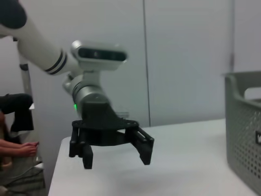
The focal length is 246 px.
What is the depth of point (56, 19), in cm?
81.8
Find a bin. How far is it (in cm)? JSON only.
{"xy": [244, 135], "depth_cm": 44.1}
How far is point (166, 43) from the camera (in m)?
0.85
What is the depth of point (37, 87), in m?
0.85
